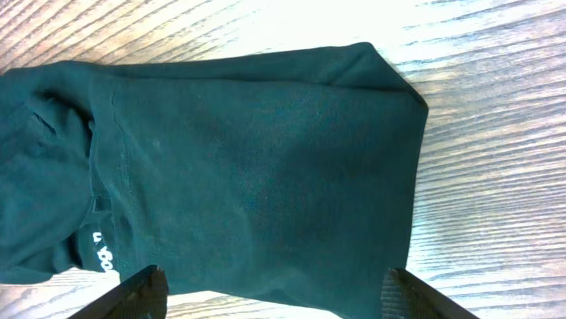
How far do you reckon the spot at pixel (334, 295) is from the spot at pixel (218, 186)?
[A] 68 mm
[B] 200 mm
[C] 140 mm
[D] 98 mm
D
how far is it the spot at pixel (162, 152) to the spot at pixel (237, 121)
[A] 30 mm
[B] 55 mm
B
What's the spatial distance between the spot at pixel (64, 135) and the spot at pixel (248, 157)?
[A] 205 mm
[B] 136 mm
B
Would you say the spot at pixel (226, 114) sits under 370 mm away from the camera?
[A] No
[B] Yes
B
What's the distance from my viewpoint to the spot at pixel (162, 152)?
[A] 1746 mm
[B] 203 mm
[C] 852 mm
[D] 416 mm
B
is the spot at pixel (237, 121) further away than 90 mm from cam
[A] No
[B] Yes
B
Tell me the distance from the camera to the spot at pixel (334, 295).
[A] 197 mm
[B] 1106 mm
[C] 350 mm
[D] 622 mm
A
